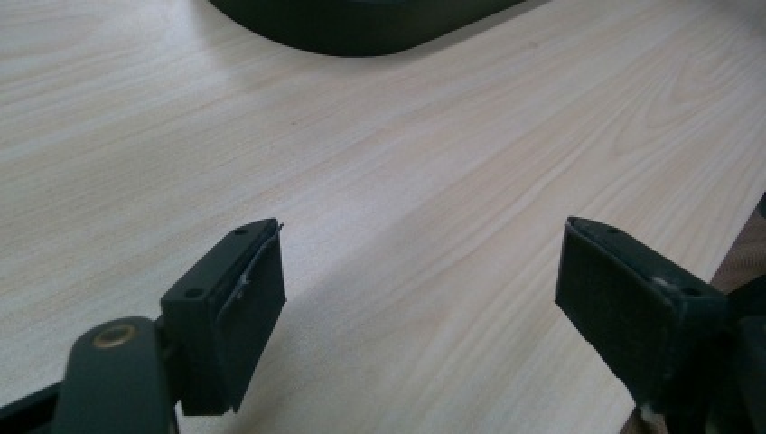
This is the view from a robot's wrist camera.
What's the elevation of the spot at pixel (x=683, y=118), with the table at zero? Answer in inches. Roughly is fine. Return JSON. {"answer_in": 0}
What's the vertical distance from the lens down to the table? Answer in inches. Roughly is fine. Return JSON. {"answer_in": 5}
